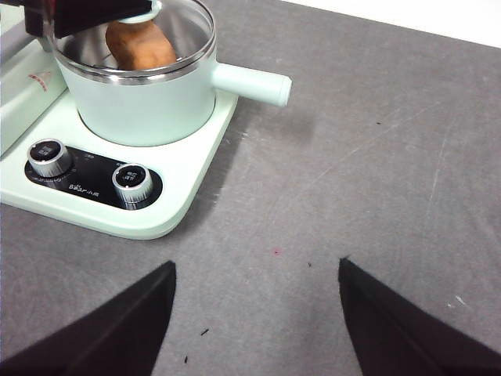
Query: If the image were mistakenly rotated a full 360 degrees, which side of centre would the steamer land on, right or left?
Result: Left
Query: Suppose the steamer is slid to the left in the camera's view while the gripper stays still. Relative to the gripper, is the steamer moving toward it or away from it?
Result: Away from it
